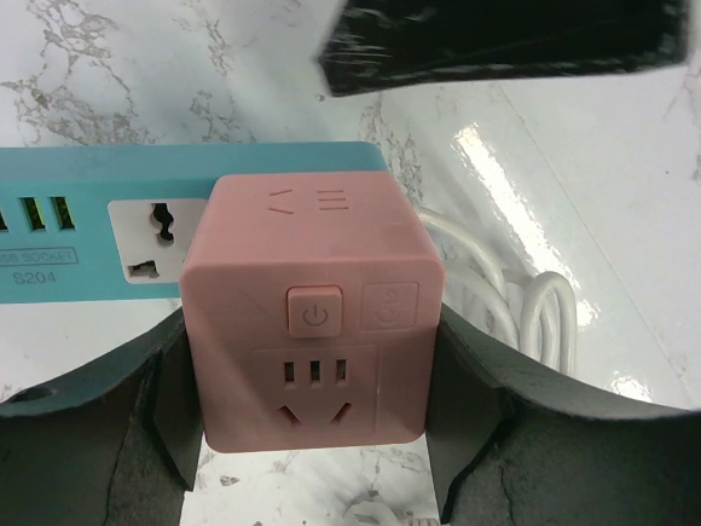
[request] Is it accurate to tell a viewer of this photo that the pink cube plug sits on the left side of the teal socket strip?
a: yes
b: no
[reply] b
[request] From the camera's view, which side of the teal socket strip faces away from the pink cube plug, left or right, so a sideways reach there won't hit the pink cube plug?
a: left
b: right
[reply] a
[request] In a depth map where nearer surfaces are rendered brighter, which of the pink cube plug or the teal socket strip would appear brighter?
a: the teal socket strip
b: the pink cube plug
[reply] b
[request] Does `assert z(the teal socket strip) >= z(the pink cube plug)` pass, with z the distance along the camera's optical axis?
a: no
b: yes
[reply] b
